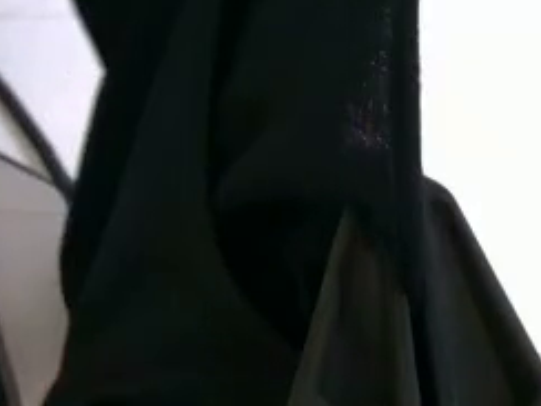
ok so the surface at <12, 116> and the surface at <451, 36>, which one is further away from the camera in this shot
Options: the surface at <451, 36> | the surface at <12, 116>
the surface at <451, 36>
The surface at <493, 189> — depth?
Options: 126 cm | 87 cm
126 cm
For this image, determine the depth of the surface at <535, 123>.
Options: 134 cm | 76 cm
134 cm
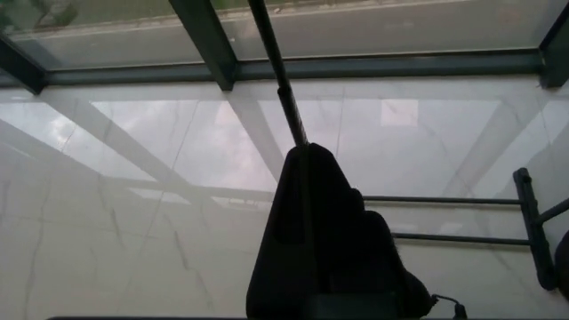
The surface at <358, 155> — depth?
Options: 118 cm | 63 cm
118 cm
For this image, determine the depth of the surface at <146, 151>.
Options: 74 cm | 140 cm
140 cm
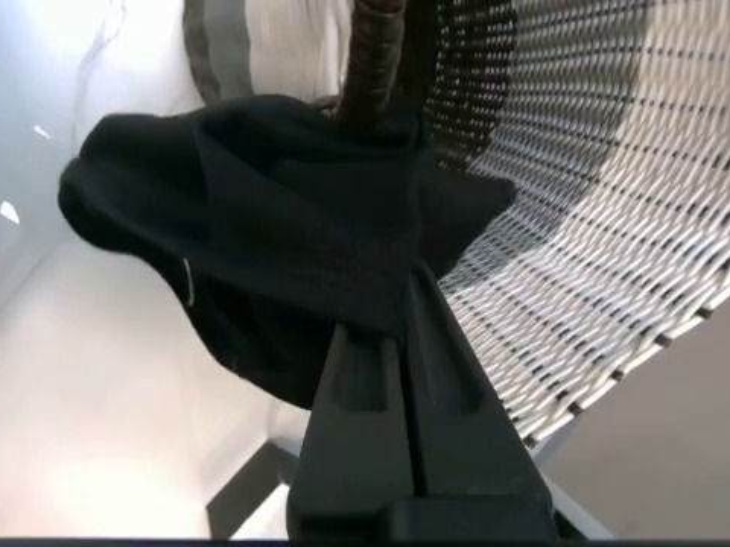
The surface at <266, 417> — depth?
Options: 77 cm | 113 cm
77 cm
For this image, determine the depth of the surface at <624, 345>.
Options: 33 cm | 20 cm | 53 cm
33 cm
